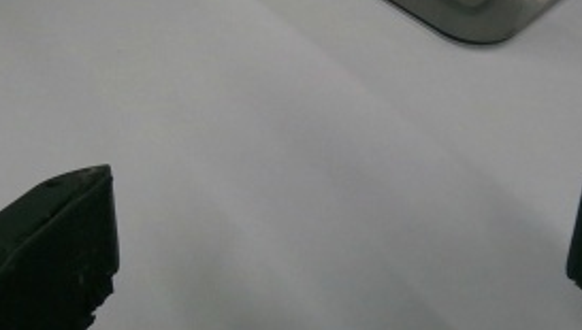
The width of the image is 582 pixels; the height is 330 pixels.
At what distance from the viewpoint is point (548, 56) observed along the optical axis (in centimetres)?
17.6

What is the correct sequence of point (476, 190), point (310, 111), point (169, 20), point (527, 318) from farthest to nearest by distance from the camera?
1. point (169, 20)
2. point (310, 111)
3. point (476, 190)
4. point (527, 318)

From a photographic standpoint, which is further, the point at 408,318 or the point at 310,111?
the point at 310,111

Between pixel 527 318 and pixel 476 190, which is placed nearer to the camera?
pixel 527 318

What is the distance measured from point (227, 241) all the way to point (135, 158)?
46 mm

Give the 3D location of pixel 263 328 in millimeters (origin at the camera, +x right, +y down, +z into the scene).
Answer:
(-7, 44, 127)

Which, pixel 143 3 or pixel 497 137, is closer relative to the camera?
pixel 497 137

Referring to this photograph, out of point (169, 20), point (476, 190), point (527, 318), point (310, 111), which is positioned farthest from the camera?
point (169, 20)

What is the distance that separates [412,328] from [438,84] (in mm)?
90

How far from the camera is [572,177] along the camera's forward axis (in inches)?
5.77

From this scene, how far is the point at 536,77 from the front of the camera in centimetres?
17.0

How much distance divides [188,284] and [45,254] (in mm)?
72

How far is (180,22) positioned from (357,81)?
82mm

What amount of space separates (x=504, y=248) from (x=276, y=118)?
8.5cm

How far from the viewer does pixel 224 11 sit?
199 millimetres

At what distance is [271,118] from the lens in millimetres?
166

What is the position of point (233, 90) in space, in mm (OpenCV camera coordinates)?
(-22, -28, 174)

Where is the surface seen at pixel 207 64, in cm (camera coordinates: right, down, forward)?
(-3.3, -4.0, 18.2)

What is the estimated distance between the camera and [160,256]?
0.139 meters

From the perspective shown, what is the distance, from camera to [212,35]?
191 mm

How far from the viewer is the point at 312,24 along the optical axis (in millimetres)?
192

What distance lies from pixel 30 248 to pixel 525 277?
4.84 inches

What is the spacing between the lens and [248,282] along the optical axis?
134 mm
